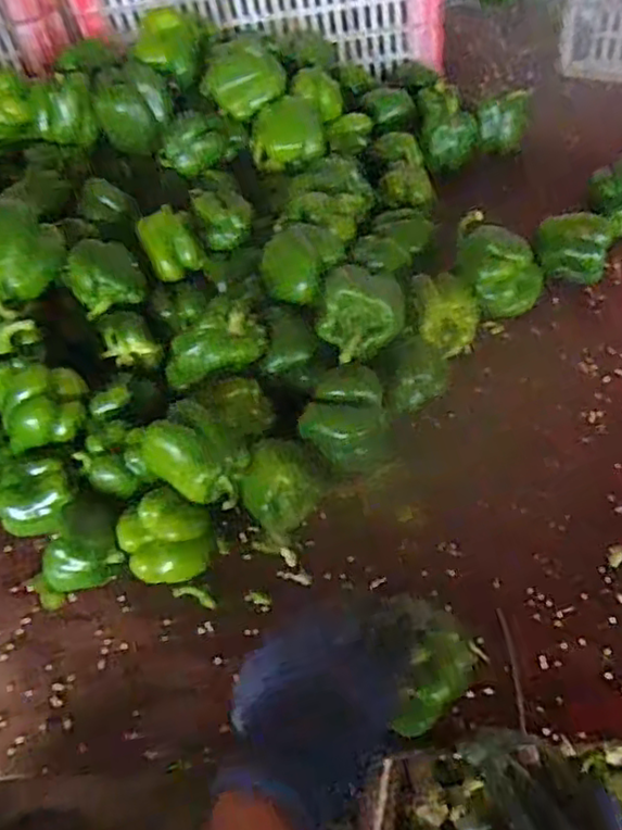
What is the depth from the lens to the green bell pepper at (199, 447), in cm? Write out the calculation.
Opposite edges: (148, 425), (237, 502)
Real span across the view ~ 9.4 cm
Span in pixels = sqrt((237 - 148)**2 + (502 - 425)**2) = 118 px
Focal length ~ 700 px
Depth = focal length * real span / span in pixels = 700 * 9.4 / 118 = 55.8 cm
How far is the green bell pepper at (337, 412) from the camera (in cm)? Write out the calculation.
Opposite edges: (344, 365), (345, 474)
Real span across the view ~ 9.3 cm
Span in pixels = sqrt((345 - 344)**2 + (474 - 365)**2) = 109 px
Depth = focal length * real span / span in pixels = 700 * 9.3 / 109 = 59.7 cm
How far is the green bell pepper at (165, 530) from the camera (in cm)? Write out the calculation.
Opposite edges: (116, 535), (214, 535)
Real span across the view ~ 7.8 cm
Span in pixels = 214 - 116 = 98 px
Depth = focal length * real span / span in pixels = 700 * 7.8 / 98 = 55.7 cm
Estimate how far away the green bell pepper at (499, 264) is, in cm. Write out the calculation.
Opposite edges: (497, 225), (497, 320)
Real span across the view ~ 9.8 cm
Span in pixels = 320 - 225 = 95 px
Depth = focal length * real span / span in pixels = 700 * 9.8 / 95 = 72.2 cm
